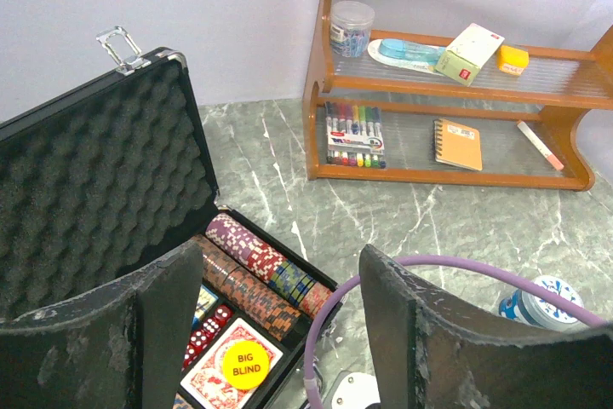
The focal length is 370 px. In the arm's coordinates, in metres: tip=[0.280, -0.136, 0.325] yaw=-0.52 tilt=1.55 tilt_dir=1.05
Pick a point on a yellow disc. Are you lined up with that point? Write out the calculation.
Yellow disc: at (247, 362)
Spot straight below the gripper: (250, 395)
Gap right in the picture ≈ -0.006 m
Gap up in the picture ≈ 0.030 m
Picture right, in the arm's axes = (cos(yaw), sin(yaw)) = (cos(-0.52), sin(-0.52)) = (0.868, -0.497)
Picture up, in the arm's axes = (-sin(yaw), cos(yaw)) = (0.497, 0.868)
Move = gap right * picture right + gap up * picture up = -0.006 * (0.868, -0.497) + 0.030 * (0.497, 0.868) = (0.010, 0.029) m
New position = tip + move = (0.280, -0.136) + (0.010, 0.029) = (0.290, -0.107) m
Length of the move = sqrt(0.010^2 + 0.029^2) = 0.031 m
Lined up (within 0.02 m)? 0.031 >= 0.02, so no
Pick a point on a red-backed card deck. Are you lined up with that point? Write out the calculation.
Red-backed card deck: at (204, 383)
Spot straight below the gripper: (250, 395)
Gap right in the picture ≈ -0.047 m
Gap up in the picture ≈ 0.010 m
Picture right, in the arm's axes = (cos(yaw), sin(yaw)) = (cos(-0.52), sin(-0.52)) = (0.868, -0.497)
Picture up, in the arm's axes = (-sin(yaw), cos(yaw)) = (0.497, 0.868)
Move = gap right * picture right + gap up * picture up = -0.047 * (0.868, -0.497) + 0.010 * (0.497, 0.868) = (-0.036, 0.032) m
New position = tip + move = (0.280, -0.136) + (-0.036, 0.032) = (0.244, -0.104) m
Length of the move = sqrt((-0.036)^2 + 0.032^2) = 0.048 m
Lined up (within 0.02 m)? 0.048 >= 0.02, so no
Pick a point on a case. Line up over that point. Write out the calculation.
Case: at (79, 189)
Spot straight below the gripper: (250, 395)
Gap right in the picture ≈ -0.174 m
Gap up in the picture ≈ 0.140 m
Picture right, in the arm's axes = (cos(yaw), sin(yaw)) = (cos(-0.52), sin(-0.52)) = (0.868, -0.497)
Picture up, in the arm's axes = (-sin(yaw), cos(yaw)) = (0.497, 0.868)
Move = gap right * picture right + gap up * picture up = -0.174 * (0.868, -0.497) + 0.140 * (0.497, 0.868) = (-0.081, 0.208) m
New position = tip + move = (0.280, -0.136) + (-0.081, 0.208) = (0.199, 0.072) m
Length of the move = sqrt((-0.081)^2 + 0.208^2) = 0.223 m
Lined up already (within 0.02 m)? 0.223 >= 0.02, so no
